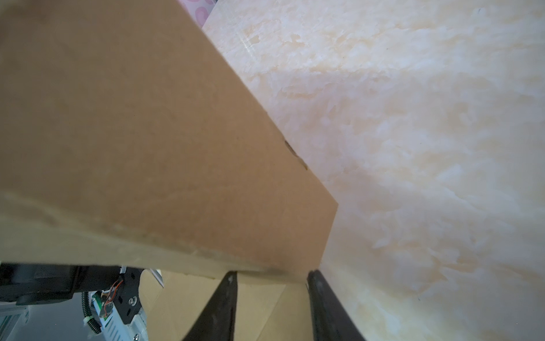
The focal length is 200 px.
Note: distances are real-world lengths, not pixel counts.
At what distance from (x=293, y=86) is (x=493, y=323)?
1.127 ft

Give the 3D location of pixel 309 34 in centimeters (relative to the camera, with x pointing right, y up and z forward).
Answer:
(7.0, 24.2, 37.2)

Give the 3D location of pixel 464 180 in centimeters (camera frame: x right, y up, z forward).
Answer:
(19.0, -0.9, 19.5)

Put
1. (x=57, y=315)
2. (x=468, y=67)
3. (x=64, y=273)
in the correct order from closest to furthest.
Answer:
(x=468, y=67), (x=64, y=273), (x=57, y=315)

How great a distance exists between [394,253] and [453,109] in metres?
0.17

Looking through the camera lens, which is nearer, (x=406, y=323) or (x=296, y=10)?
(x=406, y=323)

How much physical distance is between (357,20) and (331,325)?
0.41 m

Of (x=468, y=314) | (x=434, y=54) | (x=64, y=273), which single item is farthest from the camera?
(x=64, y=273)

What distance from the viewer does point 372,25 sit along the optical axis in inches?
12.31

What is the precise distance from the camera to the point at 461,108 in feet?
0.71

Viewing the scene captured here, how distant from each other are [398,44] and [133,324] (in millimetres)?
574

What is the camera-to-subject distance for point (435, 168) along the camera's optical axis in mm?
209

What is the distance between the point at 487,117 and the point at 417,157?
0.242 ft

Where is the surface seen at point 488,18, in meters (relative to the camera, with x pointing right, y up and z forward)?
(0.260, 0.172, 0.238)

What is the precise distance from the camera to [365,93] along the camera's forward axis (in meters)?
0.28

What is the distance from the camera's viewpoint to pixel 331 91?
30.3 cm

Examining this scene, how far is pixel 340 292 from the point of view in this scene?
0.21 metres

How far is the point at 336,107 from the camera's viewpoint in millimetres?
290

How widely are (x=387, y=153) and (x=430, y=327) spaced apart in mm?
161

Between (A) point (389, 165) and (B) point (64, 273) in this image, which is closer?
(A) point (389, 165)

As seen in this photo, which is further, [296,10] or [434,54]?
[296,10]

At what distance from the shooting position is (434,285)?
0.18m

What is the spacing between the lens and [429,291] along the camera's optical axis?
178 mm
